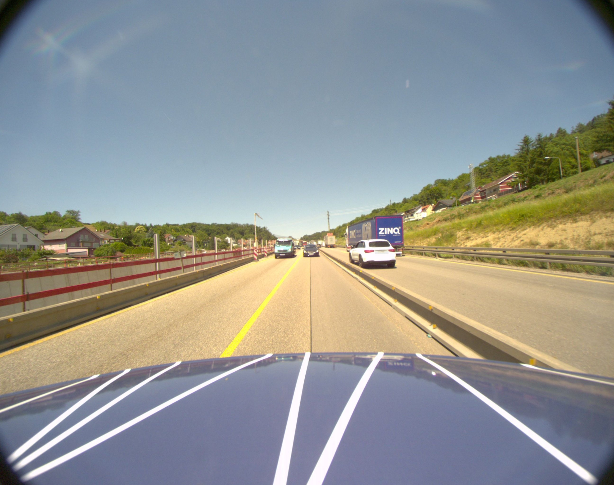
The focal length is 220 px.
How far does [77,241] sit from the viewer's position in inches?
2913

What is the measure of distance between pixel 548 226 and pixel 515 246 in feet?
7.36

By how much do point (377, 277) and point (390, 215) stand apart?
1076 cm

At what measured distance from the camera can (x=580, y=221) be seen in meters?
13.0

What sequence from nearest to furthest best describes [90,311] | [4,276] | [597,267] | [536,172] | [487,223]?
[90,311] → [597,267] → [487,223] → [4,276] → [536,172]

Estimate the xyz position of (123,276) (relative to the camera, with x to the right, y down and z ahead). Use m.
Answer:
(-31.48, 5.32, 36.75)

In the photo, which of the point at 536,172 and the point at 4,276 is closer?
the point at 4,276

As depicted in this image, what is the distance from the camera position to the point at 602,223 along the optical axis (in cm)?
1185

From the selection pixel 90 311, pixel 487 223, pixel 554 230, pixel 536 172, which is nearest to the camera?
pixel 90 311

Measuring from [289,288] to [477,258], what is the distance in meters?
11.6

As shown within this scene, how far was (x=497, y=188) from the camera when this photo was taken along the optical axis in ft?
248

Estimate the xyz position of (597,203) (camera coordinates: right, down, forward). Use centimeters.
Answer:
(1743, -249, 1301)

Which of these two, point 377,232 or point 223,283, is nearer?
point 223,283

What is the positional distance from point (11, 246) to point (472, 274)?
102m

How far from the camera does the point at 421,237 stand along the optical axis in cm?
3009

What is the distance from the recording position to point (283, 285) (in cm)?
876

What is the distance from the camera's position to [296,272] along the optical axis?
1228cm

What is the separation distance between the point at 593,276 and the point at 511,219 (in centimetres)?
1259

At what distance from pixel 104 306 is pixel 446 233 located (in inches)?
1163

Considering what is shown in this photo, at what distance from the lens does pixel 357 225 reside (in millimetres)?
27647

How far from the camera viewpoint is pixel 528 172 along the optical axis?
1999 inches

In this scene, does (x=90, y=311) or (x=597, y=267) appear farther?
(x=597, y=267)

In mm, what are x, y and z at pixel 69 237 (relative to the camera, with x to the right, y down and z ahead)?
(-79421, -2370, 71579)
